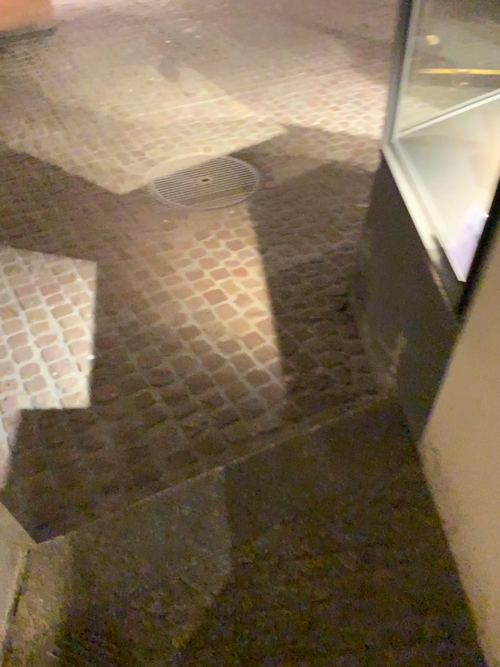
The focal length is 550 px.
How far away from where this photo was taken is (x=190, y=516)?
1.72 m

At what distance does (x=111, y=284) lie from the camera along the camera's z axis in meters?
2.73

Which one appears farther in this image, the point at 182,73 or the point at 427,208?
the point at 182,73

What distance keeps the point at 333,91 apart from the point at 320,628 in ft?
13.9

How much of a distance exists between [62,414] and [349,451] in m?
1.10

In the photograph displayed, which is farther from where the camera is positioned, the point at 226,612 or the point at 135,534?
the point at 135,534

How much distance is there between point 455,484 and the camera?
5.11ft

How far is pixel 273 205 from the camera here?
10.8 ft

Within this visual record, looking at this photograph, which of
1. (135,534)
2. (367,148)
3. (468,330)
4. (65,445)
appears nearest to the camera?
(468,330)

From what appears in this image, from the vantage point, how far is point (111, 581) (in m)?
1.59

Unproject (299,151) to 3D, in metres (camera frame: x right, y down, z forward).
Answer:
(0.35, -1.22, 3.84)

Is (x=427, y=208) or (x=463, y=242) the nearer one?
(x=463, y=242)

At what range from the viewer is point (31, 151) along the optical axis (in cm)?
374

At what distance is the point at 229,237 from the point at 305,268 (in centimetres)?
48

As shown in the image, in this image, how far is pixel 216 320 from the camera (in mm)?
2535

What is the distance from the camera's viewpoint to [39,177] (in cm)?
350

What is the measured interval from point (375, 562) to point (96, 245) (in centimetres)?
213

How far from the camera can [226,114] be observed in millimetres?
4273

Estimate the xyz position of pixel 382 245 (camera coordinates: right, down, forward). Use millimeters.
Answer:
(532, -324, 2191)

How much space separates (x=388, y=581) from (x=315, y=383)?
86 centimetres

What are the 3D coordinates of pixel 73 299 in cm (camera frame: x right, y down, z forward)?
(-84, -13, 264)

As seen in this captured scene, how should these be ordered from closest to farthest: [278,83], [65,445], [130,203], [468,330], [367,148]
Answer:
[468,330] → [65,445] → [130,203] → [367,148] → [278,83]

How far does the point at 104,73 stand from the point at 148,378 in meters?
3.60
